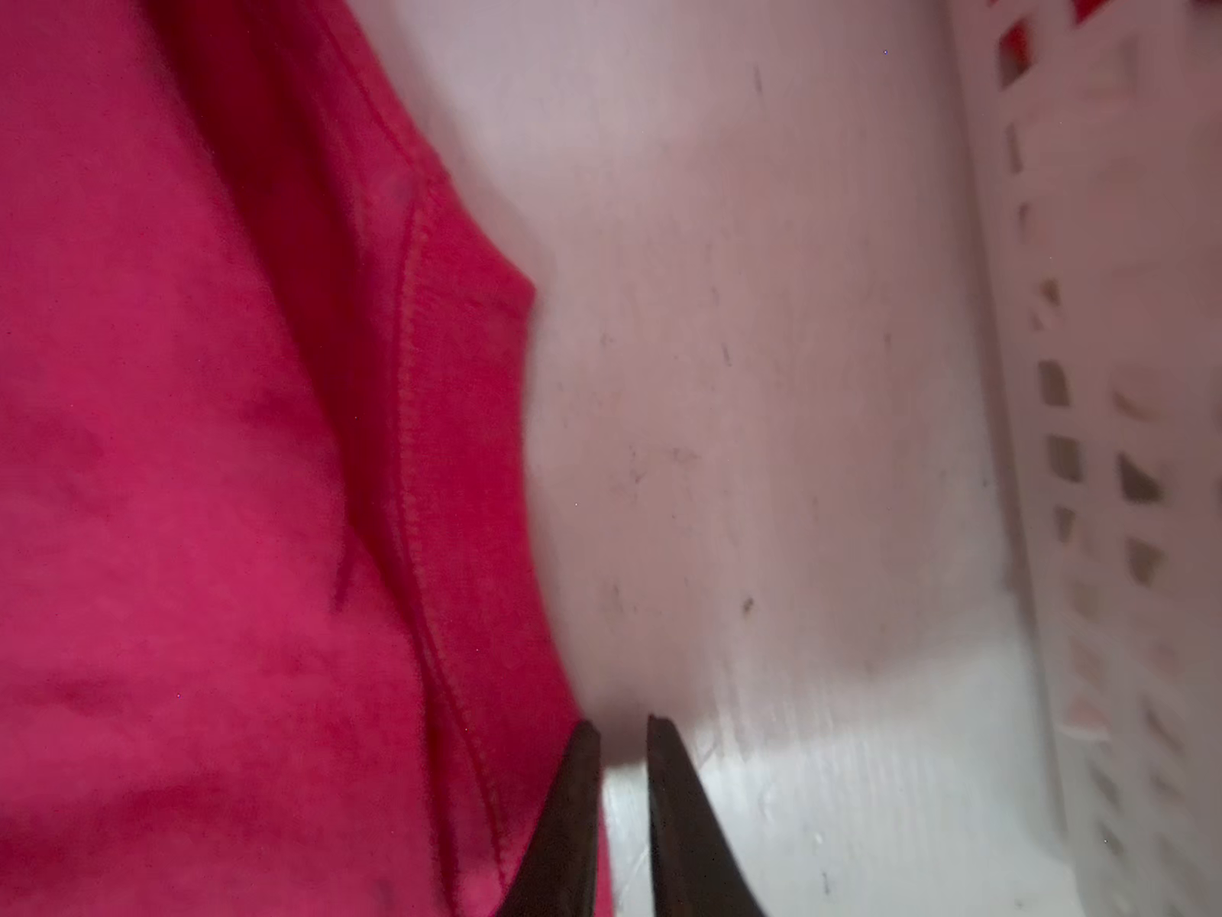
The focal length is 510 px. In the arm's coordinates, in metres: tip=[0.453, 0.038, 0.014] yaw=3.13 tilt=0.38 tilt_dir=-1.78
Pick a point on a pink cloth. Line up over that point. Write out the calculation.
Pink cloth: at (243, 698)
Going straight down, the gripper lands at: (617, 735)
Error right in the picture ≈ -0.060 m
Error up in the picture ≈ 0.015 m
Picture right, in the arm's axes = (cos(yaw), sin(yaw)) = (cos(3.13), sin(3.13)) = (-1.000, 0.012)
Picture up, in the arm's axes = (-sin(yaw), cos(yaw)) = (-0.012, -1.000)
Move = error right * picture right + error up * picture up = -0.060 * (-1.000, 0.012) + 0.015 * (-0.012, -1.000) = (0.060, -0.016) m
New position = tip + move = (0.453, 0.038) + (0.060, -0.016) = (0.513, 0.022) m
Length of the move = sqrt(0.060^2 + (-0.016)^2) = 0.062 m
Lined up to begin with (within 0.02 m)? 0.062 >= 0.02, so no
